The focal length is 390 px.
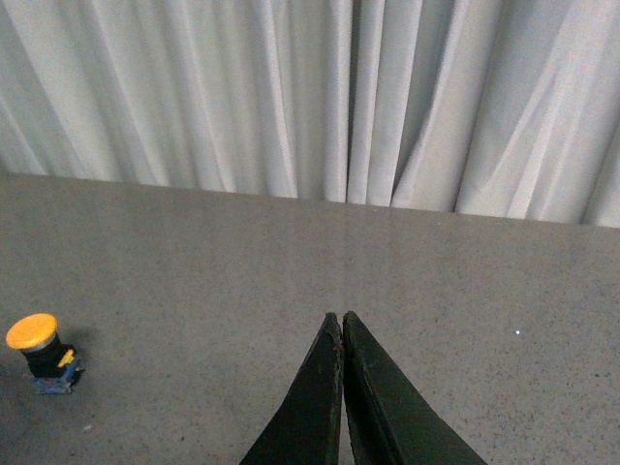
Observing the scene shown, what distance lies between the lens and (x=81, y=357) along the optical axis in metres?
0.380

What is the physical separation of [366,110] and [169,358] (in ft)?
1.340

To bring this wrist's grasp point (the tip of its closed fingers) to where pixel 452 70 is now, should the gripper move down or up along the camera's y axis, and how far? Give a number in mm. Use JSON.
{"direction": "up", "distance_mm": 240}

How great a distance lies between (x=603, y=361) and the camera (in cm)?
36.6

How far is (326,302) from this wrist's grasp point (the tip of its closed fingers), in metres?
0.354

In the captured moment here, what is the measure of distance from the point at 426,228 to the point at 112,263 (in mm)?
450

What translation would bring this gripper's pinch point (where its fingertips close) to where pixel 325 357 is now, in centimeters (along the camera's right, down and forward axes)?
(-0.5, 0.2, -2.1)

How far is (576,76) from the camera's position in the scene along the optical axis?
18.23 inches

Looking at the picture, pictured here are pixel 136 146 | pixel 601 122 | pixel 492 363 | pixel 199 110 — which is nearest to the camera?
pixel 492 363

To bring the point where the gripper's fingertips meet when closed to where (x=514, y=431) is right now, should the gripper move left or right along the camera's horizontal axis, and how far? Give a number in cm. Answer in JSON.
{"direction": "right", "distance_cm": 15.9}

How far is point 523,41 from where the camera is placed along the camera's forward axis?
0.449 metres

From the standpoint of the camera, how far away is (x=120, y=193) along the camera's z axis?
0.712 m

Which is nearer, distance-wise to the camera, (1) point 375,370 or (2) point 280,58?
(1) point 375,370

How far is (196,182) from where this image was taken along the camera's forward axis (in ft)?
2.393

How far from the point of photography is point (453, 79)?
0.507 meters

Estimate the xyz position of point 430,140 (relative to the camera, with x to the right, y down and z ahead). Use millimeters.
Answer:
(175, -140, 559)

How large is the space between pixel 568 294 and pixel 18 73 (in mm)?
920

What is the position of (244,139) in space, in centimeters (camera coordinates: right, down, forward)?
(-11.3, -16.7, 66.3)

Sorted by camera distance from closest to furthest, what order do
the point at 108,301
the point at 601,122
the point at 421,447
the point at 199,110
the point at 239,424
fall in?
the point at 421,447 < the point at 239,424 < the point at 108,301 < the point at 601,122 < the point at 199,110

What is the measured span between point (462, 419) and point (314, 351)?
30.1 centimetres

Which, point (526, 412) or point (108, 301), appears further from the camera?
point (108, 301)

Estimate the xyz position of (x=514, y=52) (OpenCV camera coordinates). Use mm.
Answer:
(247, -223, 461)

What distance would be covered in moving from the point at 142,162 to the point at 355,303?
0.499 meters

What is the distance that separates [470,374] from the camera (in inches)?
14.18

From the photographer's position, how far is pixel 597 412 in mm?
323

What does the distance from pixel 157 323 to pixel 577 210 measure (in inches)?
24.11

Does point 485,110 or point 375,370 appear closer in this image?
point 375,370
